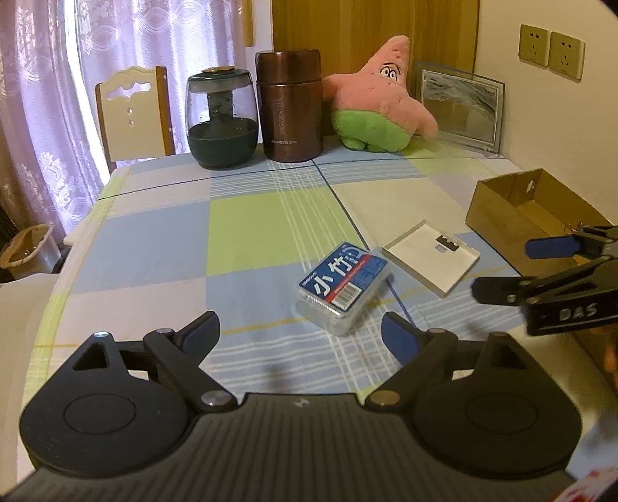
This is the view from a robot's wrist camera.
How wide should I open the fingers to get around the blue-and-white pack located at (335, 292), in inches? Somewhere near 2.1in.
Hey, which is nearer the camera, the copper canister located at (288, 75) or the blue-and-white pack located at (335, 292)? The blue-and-white pack is the nearer one.
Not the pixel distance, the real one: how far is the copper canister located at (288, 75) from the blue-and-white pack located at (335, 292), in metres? Straight line: 0.343m.
